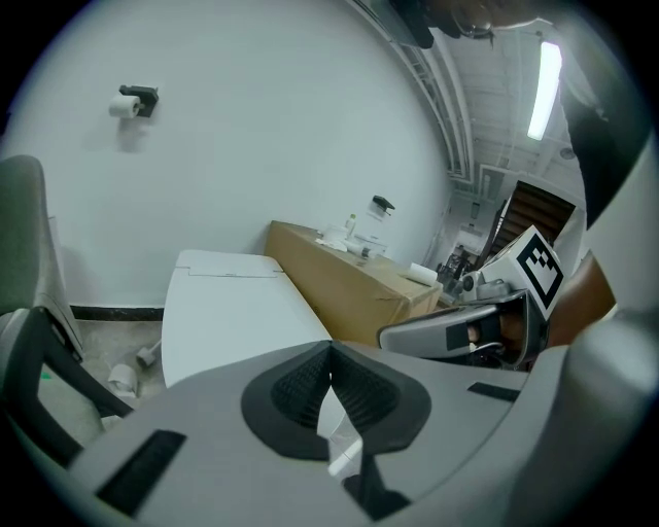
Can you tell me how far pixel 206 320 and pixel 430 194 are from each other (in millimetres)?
2935

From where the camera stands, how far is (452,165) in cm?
203.1

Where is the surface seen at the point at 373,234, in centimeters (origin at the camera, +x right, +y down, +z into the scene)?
(47.6, -30.9, 152.7)

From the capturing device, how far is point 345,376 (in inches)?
3.26

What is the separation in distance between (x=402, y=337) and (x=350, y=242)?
2.246 ft

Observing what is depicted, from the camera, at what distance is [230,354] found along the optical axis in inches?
9.47

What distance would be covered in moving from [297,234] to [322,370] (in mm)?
607

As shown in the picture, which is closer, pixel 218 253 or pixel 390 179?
pixel 218 253

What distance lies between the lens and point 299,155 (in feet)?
2.52

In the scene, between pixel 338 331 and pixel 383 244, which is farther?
pixel 383 244

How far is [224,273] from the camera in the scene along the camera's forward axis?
0.47 meters

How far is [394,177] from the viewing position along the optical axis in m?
1.36

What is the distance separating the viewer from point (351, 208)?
1.19 m

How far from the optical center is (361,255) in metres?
0.71

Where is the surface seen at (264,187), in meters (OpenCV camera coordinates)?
(-0.326, -0.404, 0.739)

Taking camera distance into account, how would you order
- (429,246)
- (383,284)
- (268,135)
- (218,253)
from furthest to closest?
(429,246), (268,135), (218,253), (383,284)

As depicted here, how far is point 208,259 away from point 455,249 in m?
4.87

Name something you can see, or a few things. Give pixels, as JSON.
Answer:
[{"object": "toilet-roll holder", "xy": [135, 100]}, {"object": "white wall", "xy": [258, 125]}]
